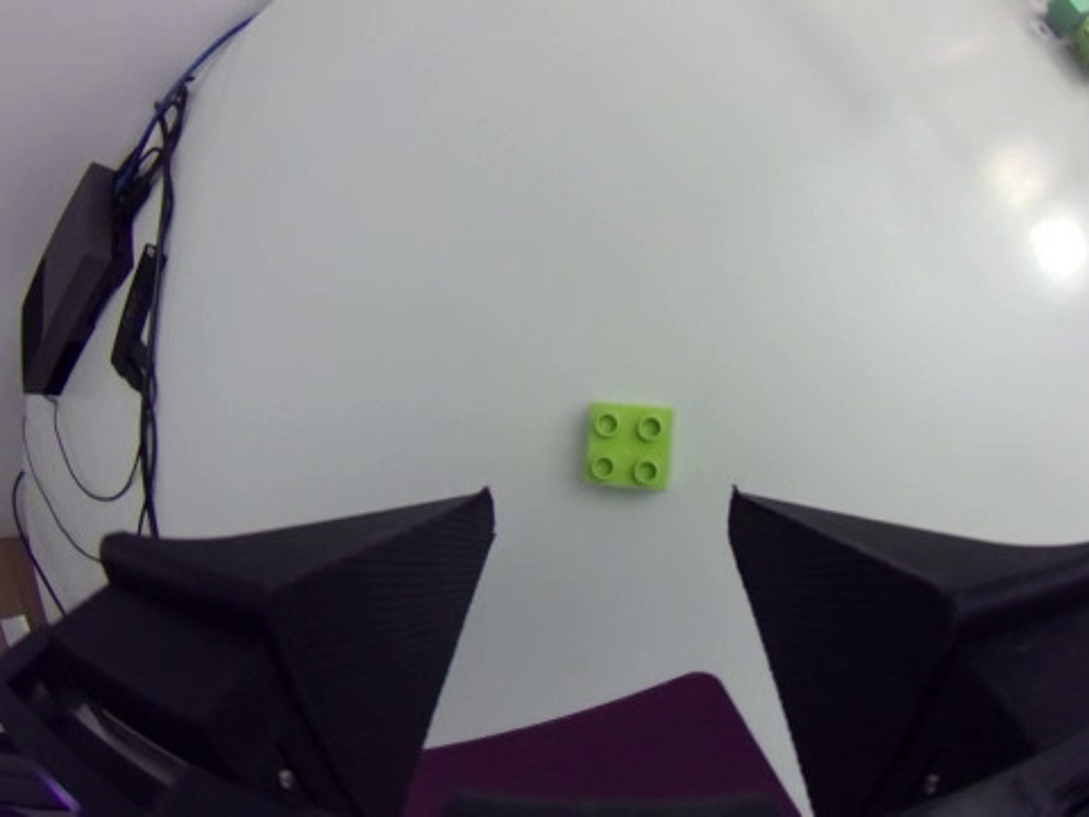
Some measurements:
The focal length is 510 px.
For the brick, the width is 34 mm.
Looking through the camera, the brick is about 202 mm away.
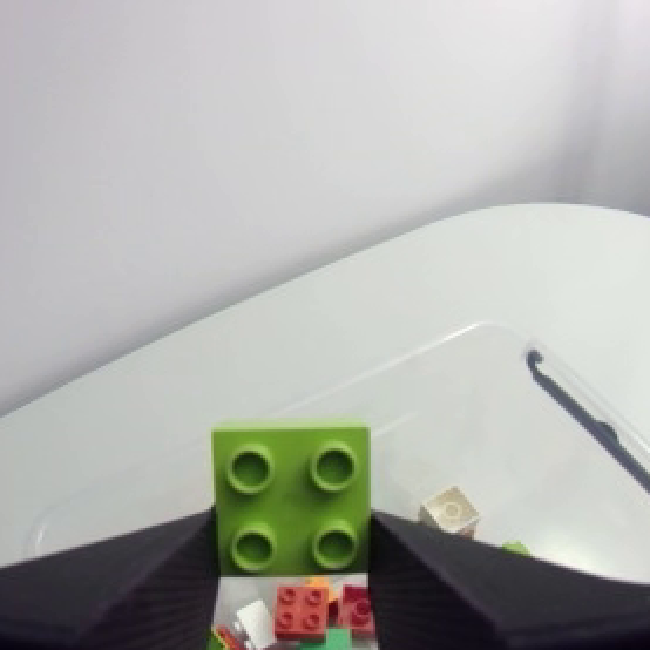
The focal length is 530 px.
For the green brick, the width is 31 mm.
Looking through the camera, the green brick is about 104 mm away.
